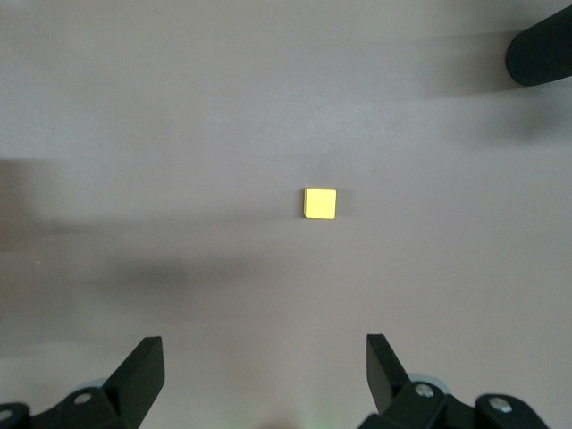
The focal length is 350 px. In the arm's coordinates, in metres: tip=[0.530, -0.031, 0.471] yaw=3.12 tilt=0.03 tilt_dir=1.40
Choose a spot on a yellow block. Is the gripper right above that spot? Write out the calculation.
Yellow block: pixel (318, 198)
Where the gripper would land: (280, 210)
Offset right in the image: about 0.064 m
Offset up in the image: about 0.026 m
Image right, in the arm's axes = (cos(yaw), sin(yaw)) = (cos(3.12), sin(3.12)) = (-1.000, 0.022)
Image up, in the arm's axes = (-sin(yaw), cos(yaw)) = (-0.022, -1.000)
Move = offset right * image right + offset up * image up = 0.064 * (-1.000, 0.022) + 0.026 * (-0.022, -1.000) = (-0.065, -0.025) m
New position = tip + move = (0.530, -0.031) + (-0.065, -0.025) = (0.465, -0.056) m
Distance to move = sqrt((-0.065)^2 + (-0.025)^2) = 0.070 m
Lined up (within 0.02 m)? 0.070 >= 0.02, so no
